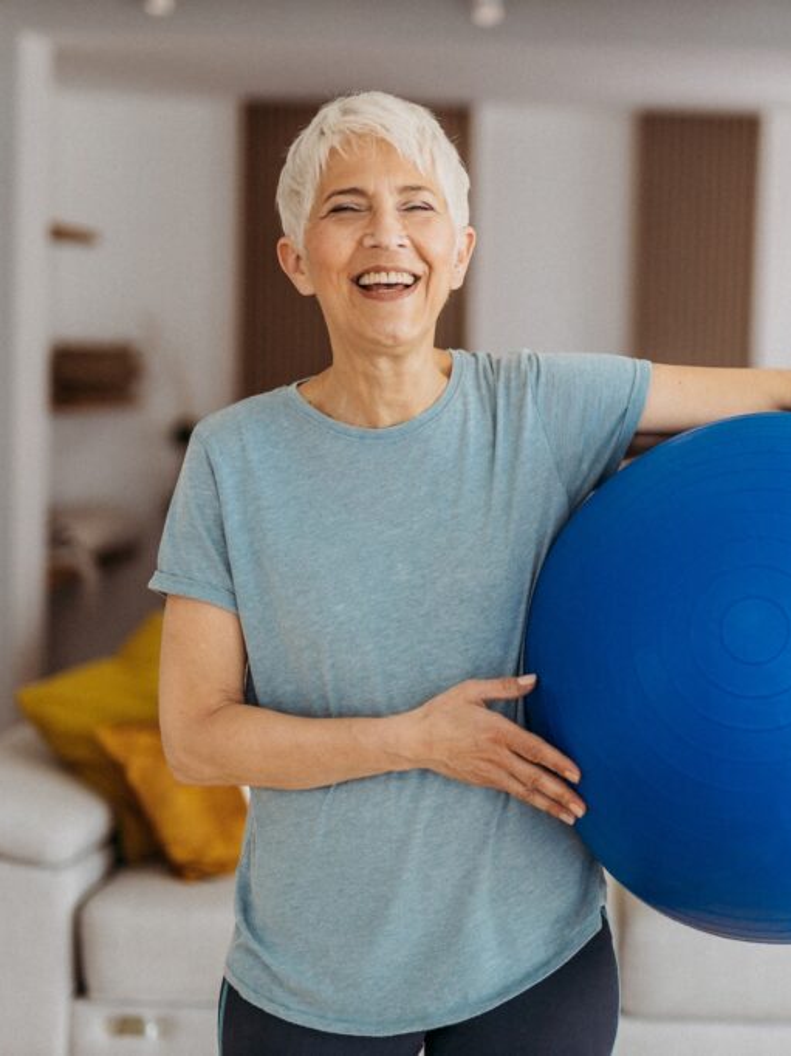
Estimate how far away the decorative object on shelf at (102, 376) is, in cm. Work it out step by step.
Endpoints: (48, 373), (143, 373)
Real span ≈ 33.6 cm
Span in pixels = 143 - 48 = 95 px
Focal length ≈ 1590 px
Depth = focal length · real span / span in pixels = 1590 · 33.6 / 95 = 562.4 cm
